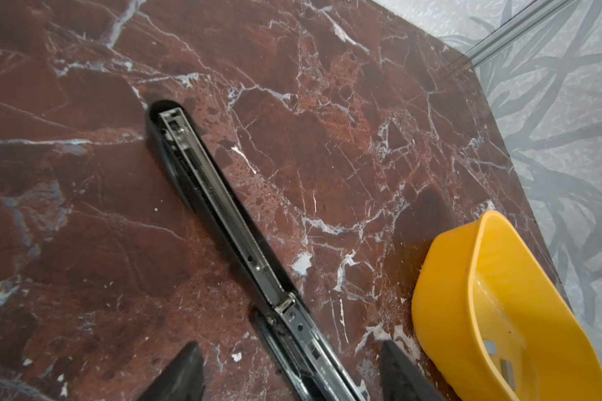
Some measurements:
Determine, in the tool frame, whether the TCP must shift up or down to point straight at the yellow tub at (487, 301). down
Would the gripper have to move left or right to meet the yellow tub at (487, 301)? right
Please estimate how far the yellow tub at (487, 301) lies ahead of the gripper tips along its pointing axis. 0.188 metres
